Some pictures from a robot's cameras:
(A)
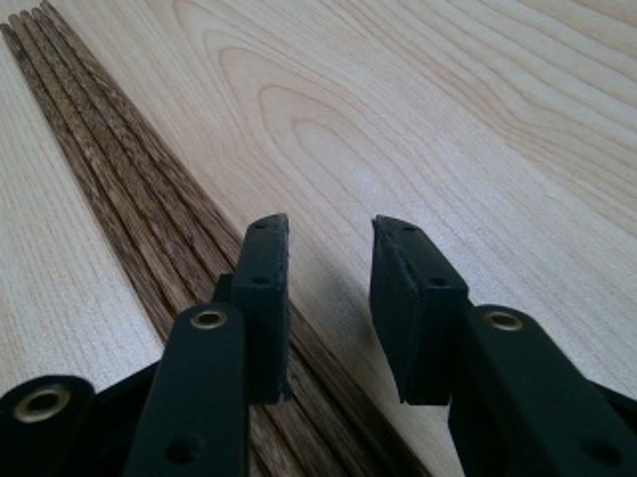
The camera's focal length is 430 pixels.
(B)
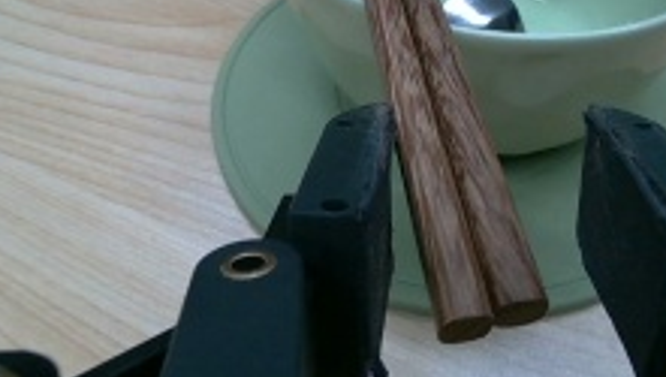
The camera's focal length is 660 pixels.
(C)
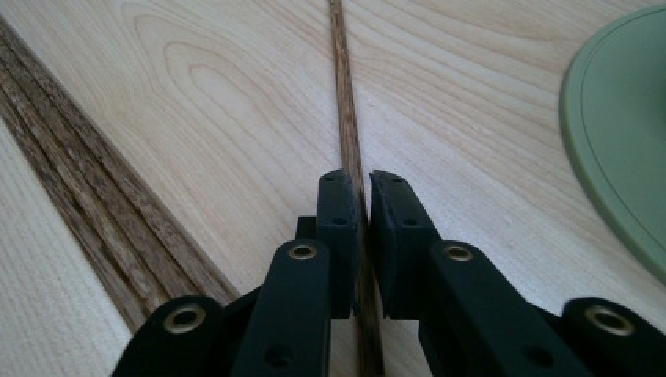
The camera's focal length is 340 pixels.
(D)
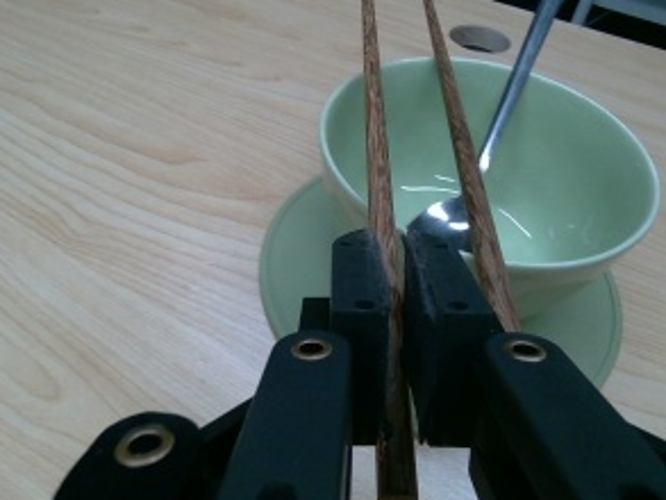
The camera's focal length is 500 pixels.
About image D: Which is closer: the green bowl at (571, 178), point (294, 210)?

The green bowl at (571, 178), by the look of it.

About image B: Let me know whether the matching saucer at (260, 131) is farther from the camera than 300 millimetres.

no

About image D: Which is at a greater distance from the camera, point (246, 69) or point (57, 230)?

Point (246, 69), I'd say.

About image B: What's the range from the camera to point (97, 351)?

I'd say 166 millimetres.

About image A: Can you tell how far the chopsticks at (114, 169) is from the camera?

142 millimetres, roughly.

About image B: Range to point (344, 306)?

78 millimetres from the camera.

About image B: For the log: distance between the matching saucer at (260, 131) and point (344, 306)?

I get 128 millimetres.

